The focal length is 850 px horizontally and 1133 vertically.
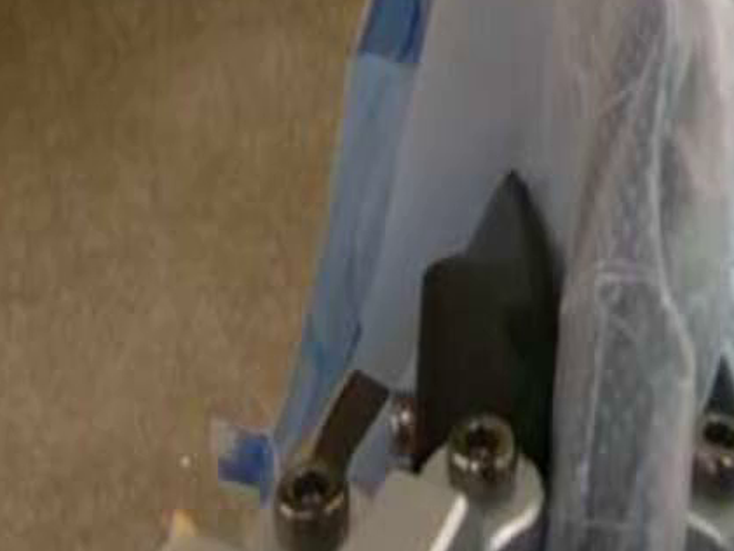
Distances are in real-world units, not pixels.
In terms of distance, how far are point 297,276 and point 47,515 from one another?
0.20 meters

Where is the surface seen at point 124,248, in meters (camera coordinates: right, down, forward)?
(-0.172, -0.015, 0.646)

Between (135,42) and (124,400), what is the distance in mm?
263

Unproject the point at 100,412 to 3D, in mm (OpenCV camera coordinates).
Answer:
(-170, 67, 584)

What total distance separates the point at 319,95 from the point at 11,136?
0.24 meters

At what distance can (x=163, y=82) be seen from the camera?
2.385 ft

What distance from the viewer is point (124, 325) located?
0.62 metres

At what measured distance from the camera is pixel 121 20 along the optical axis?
2.483ft

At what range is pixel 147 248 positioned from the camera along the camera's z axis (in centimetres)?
64.7

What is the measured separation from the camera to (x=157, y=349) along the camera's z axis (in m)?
0.61

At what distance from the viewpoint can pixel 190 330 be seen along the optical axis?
61.5 cm

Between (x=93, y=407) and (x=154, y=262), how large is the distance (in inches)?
3.71

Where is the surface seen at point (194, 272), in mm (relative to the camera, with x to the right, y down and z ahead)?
(-121, -2, 639)

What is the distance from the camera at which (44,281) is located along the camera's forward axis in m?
0.63

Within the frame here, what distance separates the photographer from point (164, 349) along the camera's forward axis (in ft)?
2.00

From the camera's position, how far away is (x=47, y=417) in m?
0.58
